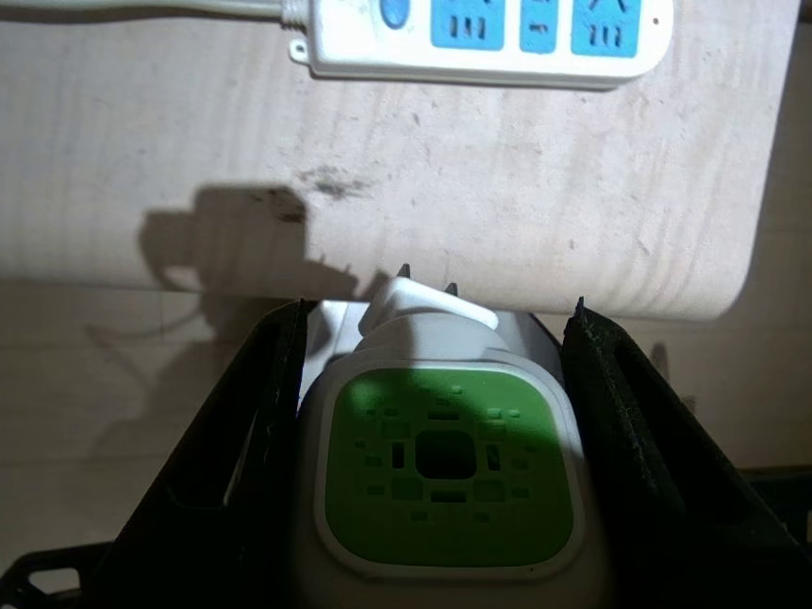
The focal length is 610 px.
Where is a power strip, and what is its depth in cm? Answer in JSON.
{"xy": [540, 43], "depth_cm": 27.9}
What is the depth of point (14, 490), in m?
1.054
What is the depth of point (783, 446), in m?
1.166
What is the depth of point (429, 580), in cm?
7.5
